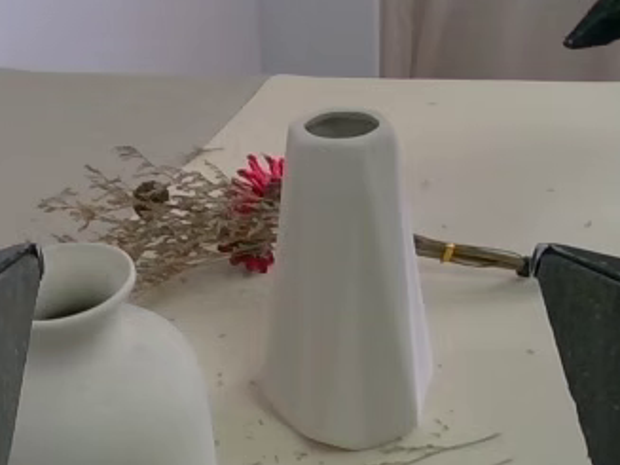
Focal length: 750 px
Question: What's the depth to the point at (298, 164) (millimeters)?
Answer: Close to 295 mm.

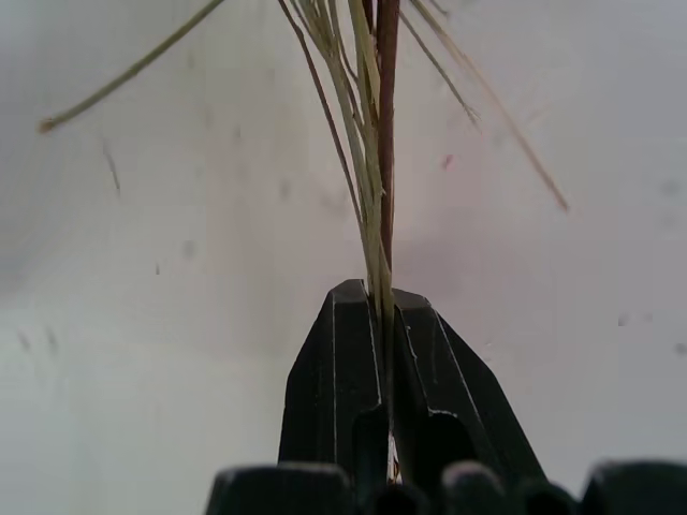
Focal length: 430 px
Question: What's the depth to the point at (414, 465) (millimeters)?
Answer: Close to 68 mm.

